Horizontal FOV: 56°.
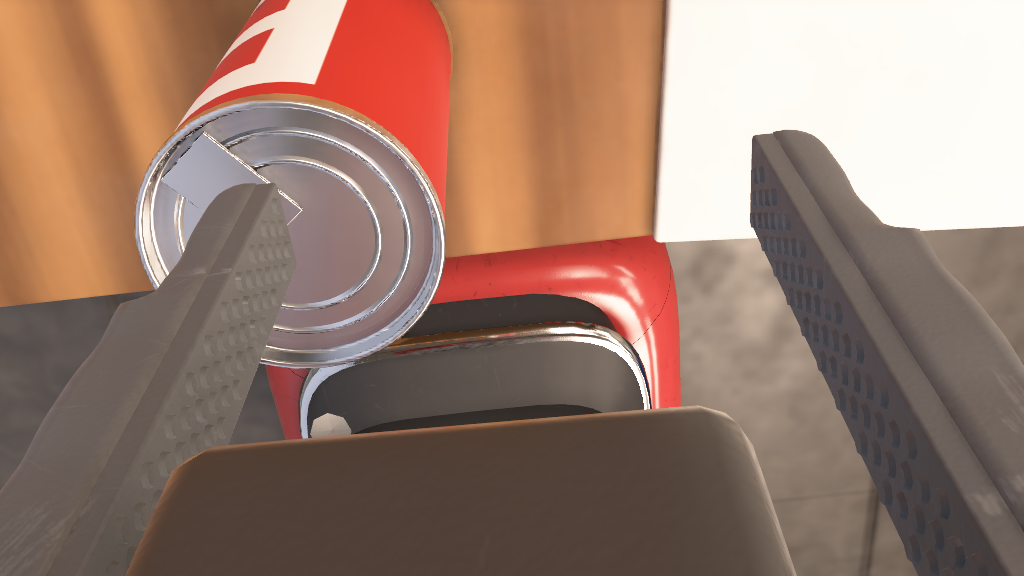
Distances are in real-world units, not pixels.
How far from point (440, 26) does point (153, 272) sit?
12.2 centimetres

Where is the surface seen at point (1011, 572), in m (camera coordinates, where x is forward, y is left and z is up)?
(0.079, -0.041, -0.023)

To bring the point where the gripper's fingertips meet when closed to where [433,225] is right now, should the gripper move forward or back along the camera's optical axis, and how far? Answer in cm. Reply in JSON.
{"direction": "forward", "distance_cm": 2.7}

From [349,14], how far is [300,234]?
0.063 m

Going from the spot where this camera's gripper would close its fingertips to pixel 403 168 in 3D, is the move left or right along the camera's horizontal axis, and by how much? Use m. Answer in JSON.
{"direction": "left", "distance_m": 0.022}

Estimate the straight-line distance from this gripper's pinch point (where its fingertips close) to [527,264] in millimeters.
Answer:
771

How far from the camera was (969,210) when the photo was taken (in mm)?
326

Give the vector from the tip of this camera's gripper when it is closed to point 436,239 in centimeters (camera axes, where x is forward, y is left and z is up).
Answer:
(2.8, 1.6, -0.5)

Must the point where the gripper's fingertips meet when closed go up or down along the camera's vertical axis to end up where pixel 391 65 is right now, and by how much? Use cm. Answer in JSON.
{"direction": "up", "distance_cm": 3.4}

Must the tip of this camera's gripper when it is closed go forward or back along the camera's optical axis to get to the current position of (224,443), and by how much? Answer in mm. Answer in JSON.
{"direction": "back", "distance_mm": 38}

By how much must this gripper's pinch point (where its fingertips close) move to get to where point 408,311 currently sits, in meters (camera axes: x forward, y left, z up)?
(0.038, 0.023, -0.020)

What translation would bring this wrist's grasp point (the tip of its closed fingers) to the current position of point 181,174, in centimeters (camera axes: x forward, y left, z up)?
(1.7, 6.4, 0.7)

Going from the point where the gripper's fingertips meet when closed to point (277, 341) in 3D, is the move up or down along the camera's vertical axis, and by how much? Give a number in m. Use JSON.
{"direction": "down", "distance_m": 0.027}

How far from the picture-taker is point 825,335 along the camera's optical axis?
125 millimetres

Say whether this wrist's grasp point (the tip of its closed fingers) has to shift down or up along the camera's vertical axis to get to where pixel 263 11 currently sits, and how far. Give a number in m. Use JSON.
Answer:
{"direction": "up", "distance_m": 0.054}

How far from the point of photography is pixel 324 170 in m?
0.187

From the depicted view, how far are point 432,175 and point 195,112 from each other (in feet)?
0.156

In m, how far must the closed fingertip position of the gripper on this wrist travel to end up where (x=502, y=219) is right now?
0.159

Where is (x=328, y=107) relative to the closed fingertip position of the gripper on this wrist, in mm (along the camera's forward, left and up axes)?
(10, 35, 18)

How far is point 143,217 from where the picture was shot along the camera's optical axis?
188mm
